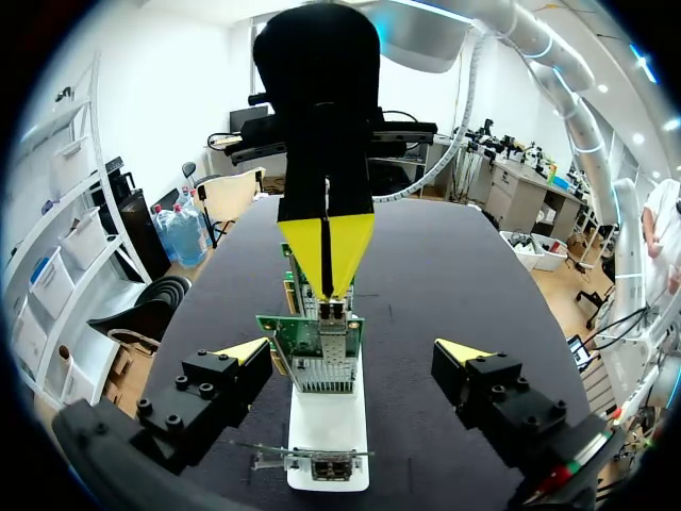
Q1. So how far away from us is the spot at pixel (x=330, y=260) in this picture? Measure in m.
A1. Approximately 0.107 meters

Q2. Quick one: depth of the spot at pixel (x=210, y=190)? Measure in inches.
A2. Approximately 43.3 inches

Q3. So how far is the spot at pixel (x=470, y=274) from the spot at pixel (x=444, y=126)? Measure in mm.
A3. Approximately 2828 millimeters

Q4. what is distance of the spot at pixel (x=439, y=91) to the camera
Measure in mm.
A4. Approximately 2068 millimeters

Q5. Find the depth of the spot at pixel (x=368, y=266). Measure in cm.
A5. Approximately 39.4 centimeters

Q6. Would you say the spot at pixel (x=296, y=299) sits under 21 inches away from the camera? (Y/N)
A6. Y

